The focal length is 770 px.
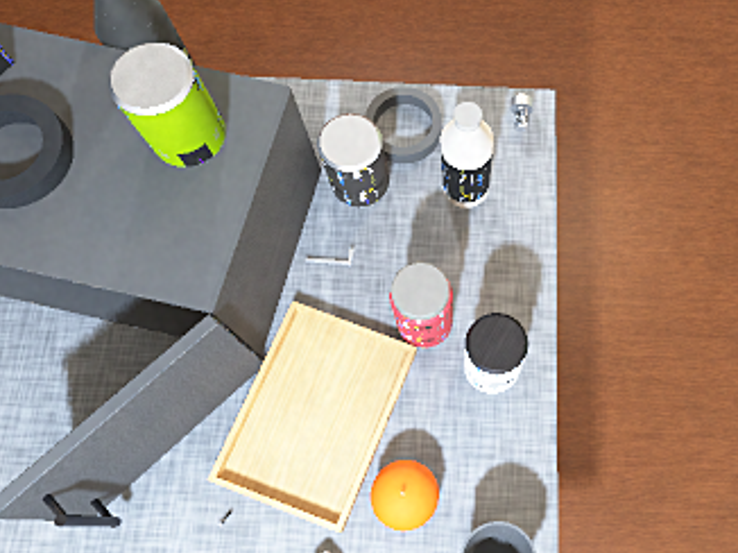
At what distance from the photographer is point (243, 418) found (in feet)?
2.958

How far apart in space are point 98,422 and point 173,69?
1.060ft

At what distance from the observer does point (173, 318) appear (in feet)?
3.157

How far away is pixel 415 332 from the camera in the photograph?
2.787ft

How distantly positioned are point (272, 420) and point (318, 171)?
0.312 meters

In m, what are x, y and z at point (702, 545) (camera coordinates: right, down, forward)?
(0.620, 0.502, 1.361)

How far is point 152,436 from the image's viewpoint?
84.9 cm

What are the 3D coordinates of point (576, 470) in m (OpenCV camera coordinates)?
(0.395, 0.371, 1.431)

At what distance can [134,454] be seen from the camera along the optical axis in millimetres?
850

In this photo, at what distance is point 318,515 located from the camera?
87.4 cm

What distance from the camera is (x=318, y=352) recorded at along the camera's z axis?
0.932 m

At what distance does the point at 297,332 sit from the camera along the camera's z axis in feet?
3.094

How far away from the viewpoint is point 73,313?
3.229 feet

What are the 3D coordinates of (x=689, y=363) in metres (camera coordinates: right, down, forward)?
(0.640, 0.176, 1.467)
